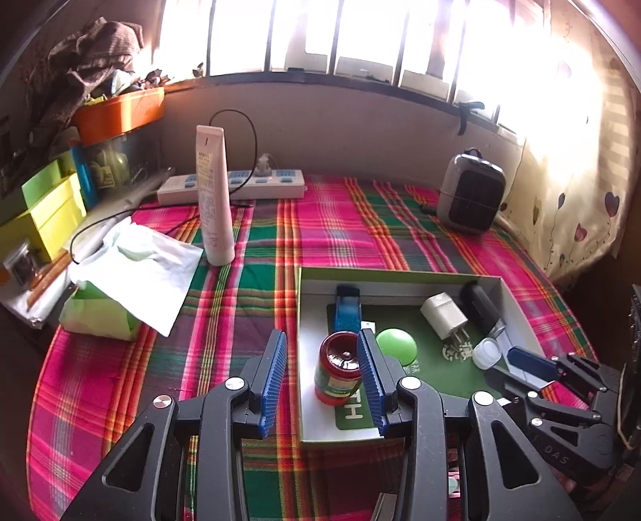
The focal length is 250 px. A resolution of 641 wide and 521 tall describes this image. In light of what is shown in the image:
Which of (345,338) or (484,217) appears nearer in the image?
(345,338)

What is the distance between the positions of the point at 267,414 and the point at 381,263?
9.62 inches

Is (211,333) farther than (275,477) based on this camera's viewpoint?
Yes

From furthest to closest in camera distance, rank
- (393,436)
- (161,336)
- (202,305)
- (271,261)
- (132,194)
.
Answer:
(132,194) → (271,261) → (202,305) → (161,336) → (393,436)

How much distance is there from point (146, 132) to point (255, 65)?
0.283m

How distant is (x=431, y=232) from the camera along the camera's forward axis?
0.368m

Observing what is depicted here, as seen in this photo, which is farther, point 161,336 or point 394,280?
point 394,280

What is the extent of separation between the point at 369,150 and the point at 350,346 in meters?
0.487

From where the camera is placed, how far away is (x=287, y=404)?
16.1 cm

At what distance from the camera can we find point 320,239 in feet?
0.997

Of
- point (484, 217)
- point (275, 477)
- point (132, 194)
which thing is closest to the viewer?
point (275, 477)

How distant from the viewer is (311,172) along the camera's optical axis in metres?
0.526

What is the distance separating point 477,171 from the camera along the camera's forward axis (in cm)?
31.4

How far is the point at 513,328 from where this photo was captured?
21.2 centimetres

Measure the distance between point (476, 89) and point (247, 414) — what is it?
70.9cm

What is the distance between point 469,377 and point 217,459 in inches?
8.67

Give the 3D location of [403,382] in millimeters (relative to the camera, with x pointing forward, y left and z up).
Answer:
(77, -29, -38)

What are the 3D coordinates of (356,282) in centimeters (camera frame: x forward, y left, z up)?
(23.1, -3.5, -0.9)

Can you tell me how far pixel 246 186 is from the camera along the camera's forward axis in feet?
1.204

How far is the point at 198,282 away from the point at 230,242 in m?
0.054

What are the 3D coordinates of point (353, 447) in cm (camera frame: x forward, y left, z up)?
(13.9, -2.3, -12.1)

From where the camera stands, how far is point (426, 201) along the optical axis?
46.4cm

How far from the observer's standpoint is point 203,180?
0.198 m
